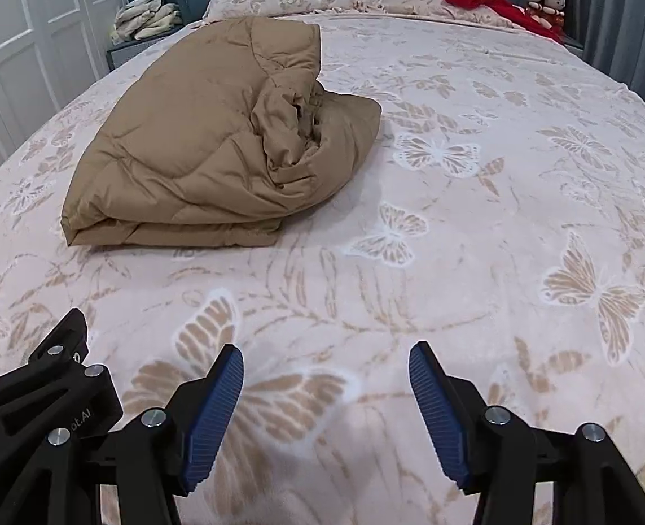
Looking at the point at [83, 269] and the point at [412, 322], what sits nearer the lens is the point at [412, 322].
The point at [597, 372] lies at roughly 18.5 centimetres from the camera.
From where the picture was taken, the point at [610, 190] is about 33.1 centimetres away.
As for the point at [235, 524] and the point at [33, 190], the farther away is the point at [33, 190].
